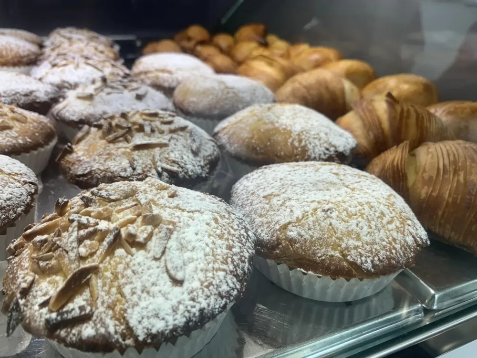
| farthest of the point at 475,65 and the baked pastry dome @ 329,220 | The point at 475,65 |
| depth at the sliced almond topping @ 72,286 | 188 mm |
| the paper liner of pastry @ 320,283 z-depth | 233 mm |
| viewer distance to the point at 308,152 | 294 mm |
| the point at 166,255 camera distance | 198 mm |
